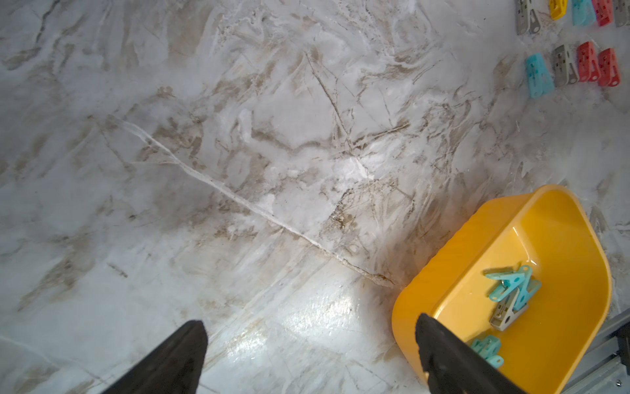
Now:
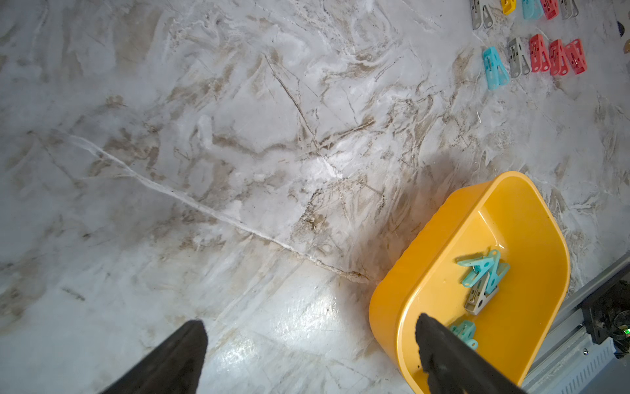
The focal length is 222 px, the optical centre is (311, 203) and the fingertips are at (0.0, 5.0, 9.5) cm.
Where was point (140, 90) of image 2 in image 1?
[188, 82]
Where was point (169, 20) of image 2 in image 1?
[218, 16]
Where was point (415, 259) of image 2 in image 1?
[442, 267]
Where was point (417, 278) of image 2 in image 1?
[446, 289]
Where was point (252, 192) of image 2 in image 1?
[285, 187]
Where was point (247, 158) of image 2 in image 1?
[283, 153]
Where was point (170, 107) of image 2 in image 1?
[215, 100]
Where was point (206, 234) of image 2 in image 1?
[240, 224]
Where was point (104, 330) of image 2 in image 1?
[142, 307]
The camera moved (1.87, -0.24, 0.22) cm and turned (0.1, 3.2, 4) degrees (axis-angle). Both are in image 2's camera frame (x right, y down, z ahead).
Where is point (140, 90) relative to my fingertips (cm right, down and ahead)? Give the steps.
In image 1: (188, 82)
Lens distortion: small
Corrected for the turn = (188, 82) rotated by (-0.1, -3.2, -4) degrees = (163, 88)
Disparity in x = 163 - 140 = 23 px
Pixels from centre = 163 - 311 = -148 px
Depth = (focal length * move right - pixels from centre * move ahead) / disparity = (222 * 1.87 - (-148) * 0.22) / 23 = (415.14 - (-32.56)) / 23 = 447.7 / 23 = 19.5 cm
Right of the camera: about -15.1 cm
Down from the camera: about -9.4 cm
From the fingertips = (right, down, depth) - fingertips = (-15.1, -9.4, 19.5) - (0.0, 5.0, 9.5) = (-15.1, -14.4, 10.0) cm
Between the fingers? no
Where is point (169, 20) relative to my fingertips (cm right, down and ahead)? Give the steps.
In image 1: (218, 16)
Lens distortion: small
Corrected for the turn = (218, 16) rotated by (-0.1, -3.2, -4) degrees = (190, 19)
Disparity in x = 190 - 169 = 21 px
Pixels from centre = 190 - 311 = -121 px
Depth = (focal length * move right - pixels from centre * move ahead) / disparity = (222 * 1.87 - (-121) * 0.22) / 21 = (415.14 - (-26.62)) / 21 = 441.76 / 21 = 21.0 cm
Right of the camera: about -13.5 cm
Down from the camera: about -16.3 cm
From the fingertips = (right, down, depth) - fingertips = (-13.5, -16.3, 21.0) - (0.0, 5.0, 9.5) = (-13.5, -21.3, 11.5) cm
Between the fingers? no
